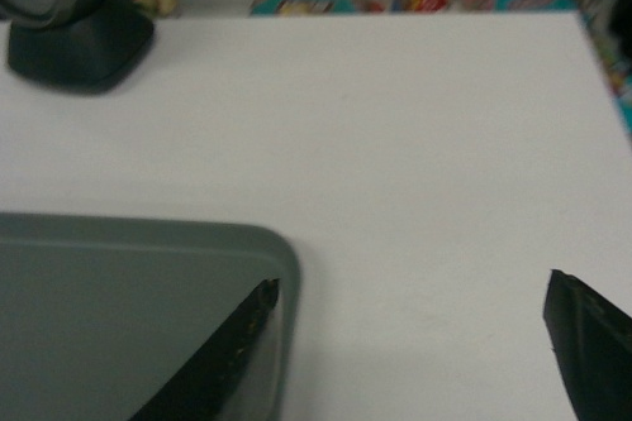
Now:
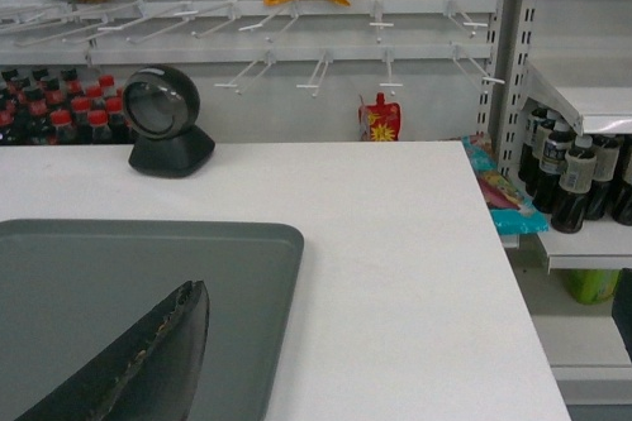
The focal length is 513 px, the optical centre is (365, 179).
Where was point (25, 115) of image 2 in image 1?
out of view
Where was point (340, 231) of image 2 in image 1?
[372, 225]
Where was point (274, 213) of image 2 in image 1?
[253, 176]
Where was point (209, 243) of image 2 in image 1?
[132, 255]
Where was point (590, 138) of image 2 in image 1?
out of view
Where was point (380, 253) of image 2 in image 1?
[451, 284]
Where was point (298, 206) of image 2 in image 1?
[296, 160]
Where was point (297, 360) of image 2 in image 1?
out of view
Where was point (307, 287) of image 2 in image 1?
[311, 378]
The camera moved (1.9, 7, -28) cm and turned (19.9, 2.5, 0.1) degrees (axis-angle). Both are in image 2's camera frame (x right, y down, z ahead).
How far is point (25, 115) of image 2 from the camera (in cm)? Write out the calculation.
In image 1: out of view, so can't triangulate
Estimated depth ≈ 99.3 cm
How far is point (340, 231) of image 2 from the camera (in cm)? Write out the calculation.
In image 1: (372, 225)
Lens distortion: small
Corrected for the turn = (372, 225) rotated by (-19.9, -2.5, -0.1) degrees = (349, 419)
Shift in y = 419 − 231 = 188 px
Pixels from centre = 419 − 179 = 240 px
Depth = (focal length × move down − pixels from centre × move ahead) / shift = (513 × 7 − 240 × (-28)) / 188 = (3591 − (-6720)) / 188 = 10311 / 188 = 54.8 cm
